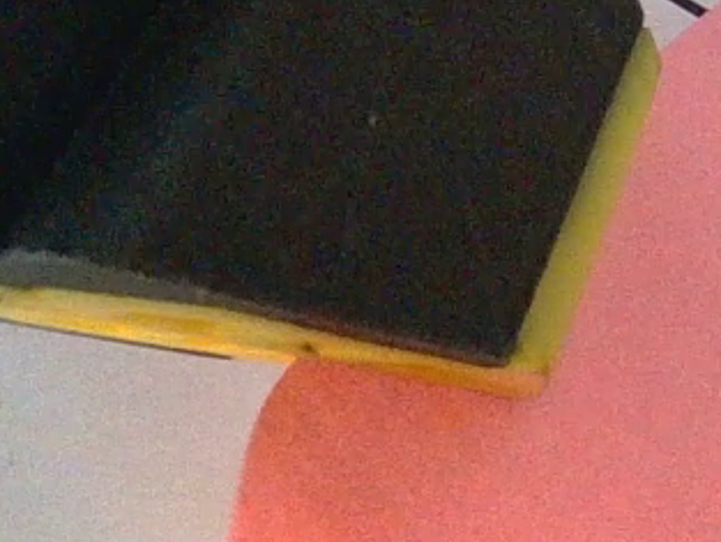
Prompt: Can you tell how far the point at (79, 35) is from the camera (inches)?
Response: About 2.2 inches from the camera.

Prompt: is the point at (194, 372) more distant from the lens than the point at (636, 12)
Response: Yes.

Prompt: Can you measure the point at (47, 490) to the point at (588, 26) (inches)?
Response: roughly 4.3 inches

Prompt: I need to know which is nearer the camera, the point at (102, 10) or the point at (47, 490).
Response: I'd say the point at (102, 10).

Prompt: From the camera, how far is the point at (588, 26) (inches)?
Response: Depth: 3.0 inches.

